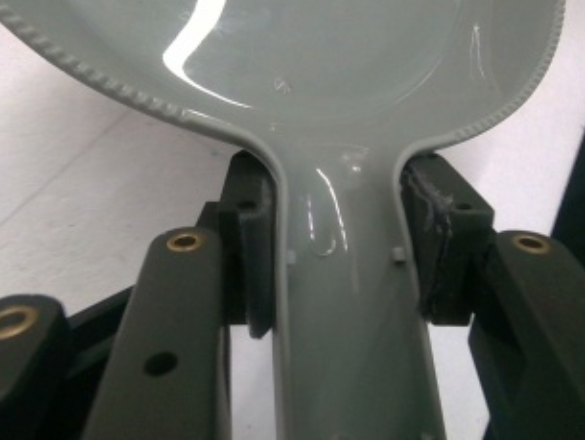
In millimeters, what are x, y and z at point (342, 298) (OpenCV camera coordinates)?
(10, 16, 86)

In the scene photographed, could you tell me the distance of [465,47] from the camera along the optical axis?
13.4 cm

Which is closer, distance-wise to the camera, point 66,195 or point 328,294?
point 328,294

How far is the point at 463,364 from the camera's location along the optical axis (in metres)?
0.168

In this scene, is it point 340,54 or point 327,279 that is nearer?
point 327,279

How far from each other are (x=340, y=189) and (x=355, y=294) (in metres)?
0.024

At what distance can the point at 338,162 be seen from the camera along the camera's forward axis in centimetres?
9.8

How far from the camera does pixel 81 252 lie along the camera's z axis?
160 millimetres

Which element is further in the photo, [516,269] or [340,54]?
[340,54]

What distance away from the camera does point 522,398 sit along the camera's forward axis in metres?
0.063

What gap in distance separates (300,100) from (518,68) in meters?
0.070

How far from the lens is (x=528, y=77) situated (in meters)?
0.122

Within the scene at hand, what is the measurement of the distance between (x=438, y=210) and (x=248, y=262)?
0.039 meters

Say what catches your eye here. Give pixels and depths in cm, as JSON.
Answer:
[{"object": "grey dustpan handle", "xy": [351, 306], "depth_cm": 8.6}]

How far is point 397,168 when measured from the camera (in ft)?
0.317

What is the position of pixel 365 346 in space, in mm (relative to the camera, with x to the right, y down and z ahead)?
(15, 25, 82)

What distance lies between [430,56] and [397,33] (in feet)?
0.042

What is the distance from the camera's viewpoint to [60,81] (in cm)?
18.7
